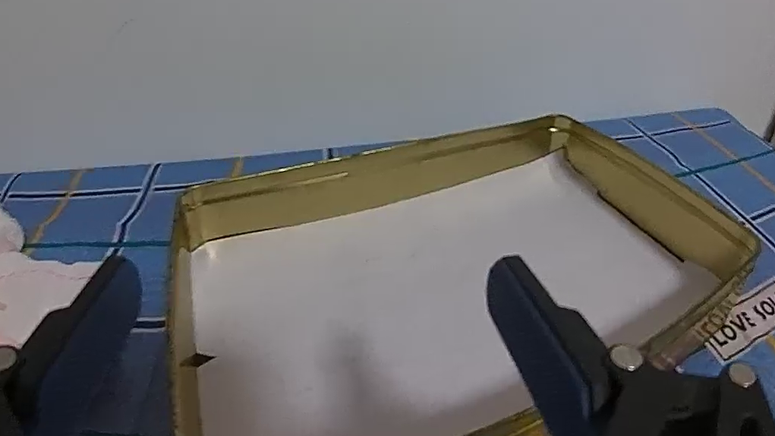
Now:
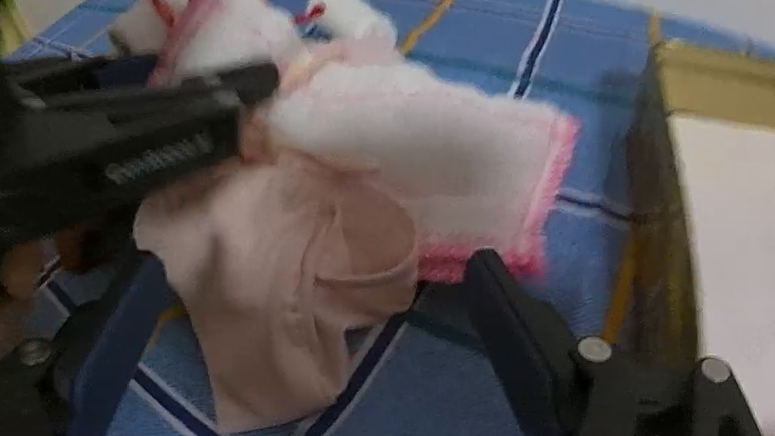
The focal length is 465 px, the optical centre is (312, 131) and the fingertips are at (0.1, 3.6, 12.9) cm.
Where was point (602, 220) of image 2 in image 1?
[163, 333]
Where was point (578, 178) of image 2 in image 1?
[152, 308]
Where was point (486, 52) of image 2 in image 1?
[93, 230]
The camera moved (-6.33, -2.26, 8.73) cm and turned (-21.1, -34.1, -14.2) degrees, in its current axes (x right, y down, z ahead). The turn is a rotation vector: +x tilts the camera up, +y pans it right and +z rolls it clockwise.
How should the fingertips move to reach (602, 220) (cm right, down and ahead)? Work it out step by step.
Match in image 1: (163, 333)
Lens distortion: too large to triangulate
Estimated depth ≈ 16.3 cm
Right of the camera ≈ 12.0 cm
Down from the camera ≈ 3.7 cm
Offset = (right, down, depth) - fingertips = (12.0, 3.7, 16.3) - (0.1, 3.6, 12.9) = (11.9, 0.1, 3.4) cm
Is that point where the fingertips would close? no
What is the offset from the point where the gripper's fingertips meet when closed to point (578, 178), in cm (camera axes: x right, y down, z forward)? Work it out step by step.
Match in image 1: (152, 308)
Lens distortion: too large to triangulate
Estimated depth ≈ 18.3 cm
Right of the camera ≈ 11.9 cm
Down from the camera ≈ 2.1 cm
Offset = (right, down, depth) - fingertips = (11.9, 2.1, 18.3) - (0.1, 3.6, 12.9) = (11.8, -1.5, 5.4) cm
Is that point where the fingertips would close? no
